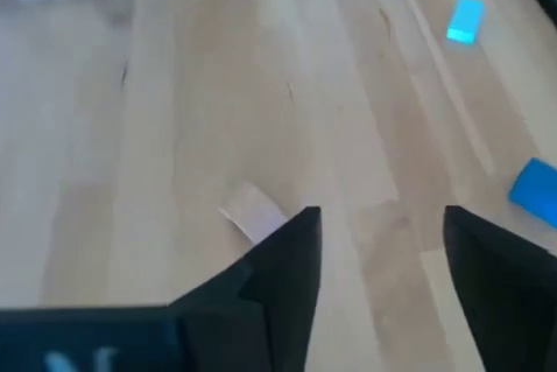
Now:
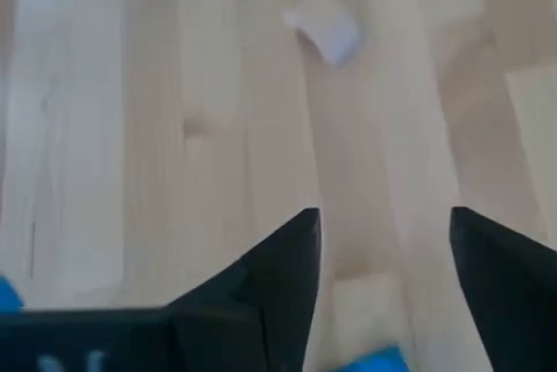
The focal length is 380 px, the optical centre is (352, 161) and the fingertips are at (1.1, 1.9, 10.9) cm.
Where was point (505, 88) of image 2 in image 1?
[420, 265]
